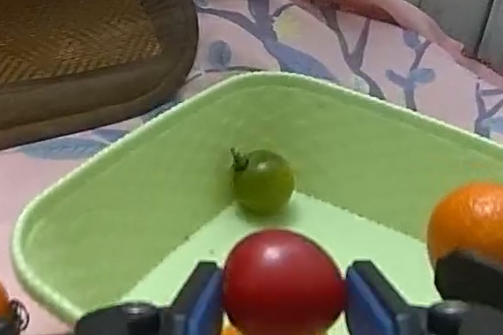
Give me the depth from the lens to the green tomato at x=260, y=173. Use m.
0.273
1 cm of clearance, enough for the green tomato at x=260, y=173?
No
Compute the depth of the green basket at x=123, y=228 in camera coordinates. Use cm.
22.7
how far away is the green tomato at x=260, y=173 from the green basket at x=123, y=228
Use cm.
6.8
